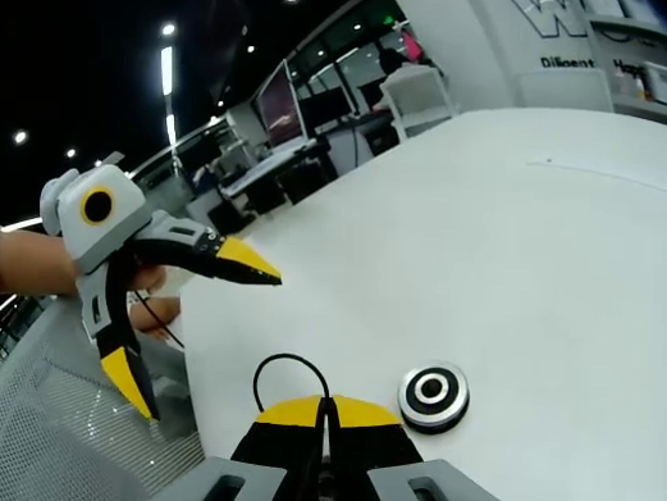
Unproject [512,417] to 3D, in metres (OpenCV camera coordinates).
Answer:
(0.103, 0.093, 0.107)

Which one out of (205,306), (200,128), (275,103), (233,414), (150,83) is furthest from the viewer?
(200,128)

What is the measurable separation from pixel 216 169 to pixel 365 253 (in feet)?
13.051

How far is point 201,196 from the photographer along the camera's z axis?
11.880ft

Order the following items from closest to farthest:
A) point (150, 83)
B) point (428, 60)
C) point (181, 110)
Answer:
point (428, 60)
point (150, 83)
point (181, 110)

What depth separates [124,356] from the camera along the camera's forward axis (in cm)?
11.7

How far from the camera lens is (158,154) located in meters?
4.091

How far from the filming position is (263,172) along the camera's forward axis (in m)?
0.645

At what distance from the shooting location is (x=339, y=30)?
9.744 ft

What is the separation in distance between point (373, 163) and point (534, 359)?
62.6 centimetres

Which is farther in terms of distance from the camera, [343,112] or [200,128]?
[200,128]

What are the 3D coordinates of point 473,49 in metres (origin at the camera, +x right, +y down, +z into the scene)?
(1.115, -1.611, 1.491)

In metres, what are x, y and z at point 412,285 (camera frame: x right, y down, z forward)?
(0.074, 0.032, 0.242)

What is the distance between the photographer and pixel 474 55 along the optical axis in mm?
1520

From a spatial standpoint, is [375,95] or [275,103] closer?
[275,103]

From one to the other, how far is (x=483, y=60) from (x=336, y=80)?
2.730 metres

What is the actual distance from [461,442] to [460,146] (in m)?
0.591

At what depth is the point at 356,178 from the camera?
0.617 m

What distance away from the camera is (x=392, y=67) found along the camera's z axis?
173.8cm

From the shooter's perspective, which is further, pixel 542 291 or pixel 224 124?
pixel 224 124

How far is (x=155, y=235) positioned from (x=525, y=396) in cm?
28.2

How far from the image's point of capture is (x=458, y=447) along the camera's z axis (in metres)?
0.108

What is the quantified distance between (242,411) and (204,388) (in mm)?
69
